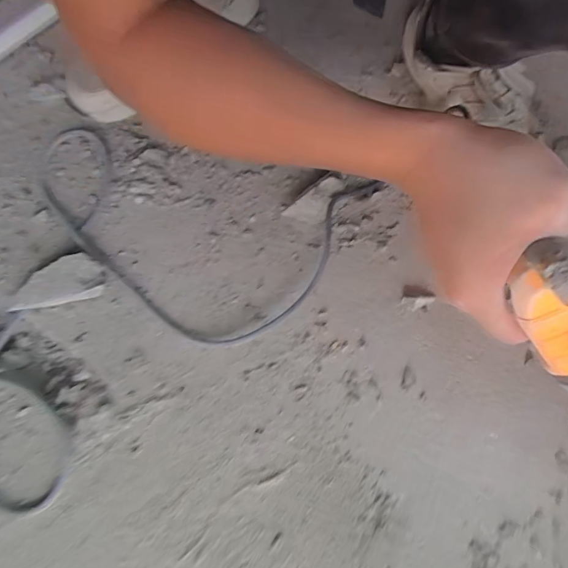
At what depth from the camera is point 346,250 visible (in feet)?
1.518

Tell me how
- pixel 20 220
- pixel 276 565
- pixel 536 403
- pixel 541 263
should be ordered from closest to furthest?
pixel 541 263 < pixel 276 565 < pixel 536 403 < pixel 20 220

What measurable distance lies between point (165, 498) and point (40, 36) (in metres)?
0.612

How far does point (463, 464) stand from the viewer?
15.29 inches

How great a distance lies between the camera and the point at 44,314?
44.8 centimetres

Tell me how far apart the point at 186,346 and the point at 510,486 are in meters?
0.338

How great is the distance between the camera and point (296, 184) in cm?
49.3

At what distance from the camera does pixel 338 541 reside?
370 millimetres

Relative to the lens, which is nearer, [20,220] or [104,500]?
[104,500]

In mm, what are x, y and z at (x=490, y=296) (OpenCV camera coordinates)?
(106, 6, 212)

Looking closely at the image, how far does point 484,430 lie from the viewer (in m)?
0.397

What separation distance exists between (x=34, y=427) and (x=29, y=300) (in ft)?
0.417

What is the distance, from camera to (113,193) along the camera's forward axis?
488mm

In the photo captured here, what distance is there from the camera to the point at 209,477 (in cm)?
39.0

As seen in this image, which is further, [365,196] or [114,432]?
[365,196]

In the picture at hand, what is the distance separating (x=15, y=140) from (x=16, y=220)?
10.3 centimetres

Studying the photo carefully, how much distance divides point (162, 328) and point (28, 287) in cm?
14.5

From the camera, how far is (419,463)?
389 mm

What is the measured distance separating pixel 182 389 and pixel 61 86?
392mm

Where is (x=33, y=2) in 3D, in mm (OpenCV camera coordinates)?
(-365, -411, 628)

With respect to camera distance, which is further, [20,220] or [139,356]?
[20,220]

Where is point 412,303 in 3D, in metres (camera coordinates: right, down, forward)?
(0.135, 0.020, 0.432)

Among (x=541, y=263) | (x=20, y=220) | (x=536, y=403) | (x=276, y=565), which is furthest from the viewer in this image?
(x=20, y=220)
